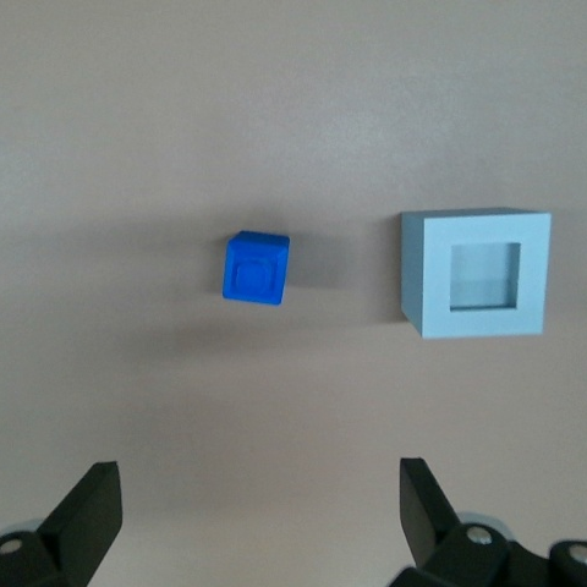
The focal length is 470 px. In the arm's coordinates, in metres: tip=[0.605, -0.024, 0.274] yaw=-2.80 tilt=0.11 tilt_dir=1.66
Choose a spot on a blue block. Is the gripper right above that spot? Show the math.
Blue block: pixel (475, 263)
Where the gripper would land: (292, 282)
Error right in the image: about 0.141 m
Error up in the image: about 0.025 m
Image right, in the arm's axes = (cos(yaw), sin(yaw)) = (cos(-2.80), sin(-2.80)) = (-0.942, -0.335)
Image up, in the arm's axes = (-sin(yaw), cos(yaw)) = (0.335, -0.942)
Move = error right * image right + error up * image up = 0.141 * (-0.942, -0.335) + 0.025 * (0.335, -0.942) = (-0.124, -0.071) m
Goal = tip + move = (0.605, -0.024) + (-0.124, -0.071) = (0.481, -0.095) m
Length of the move = sqrt((-0.124)^2 + (-0.071)^2) = 0.143 m
Lined up (within 0.02 m)? 0.143 >= 0.02, so no
